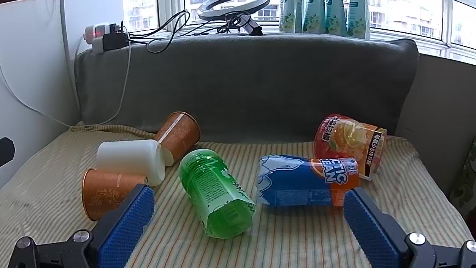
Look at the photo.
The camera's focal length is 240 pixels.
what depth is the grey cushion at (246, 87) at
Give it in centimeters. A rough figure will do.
47 cm
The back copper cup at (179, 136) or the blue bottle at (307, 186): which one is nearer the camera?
the blue bottle
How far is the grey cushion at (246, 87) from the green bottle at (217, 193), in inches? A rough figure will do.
11 in
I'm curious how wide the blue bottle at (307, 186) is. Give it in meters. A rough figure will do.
0.06 m
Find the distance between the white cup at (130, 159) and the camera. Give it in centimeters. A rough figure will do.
30 cm
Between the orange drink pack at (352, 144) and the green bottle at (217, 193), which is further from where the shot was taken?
the orange drink pack
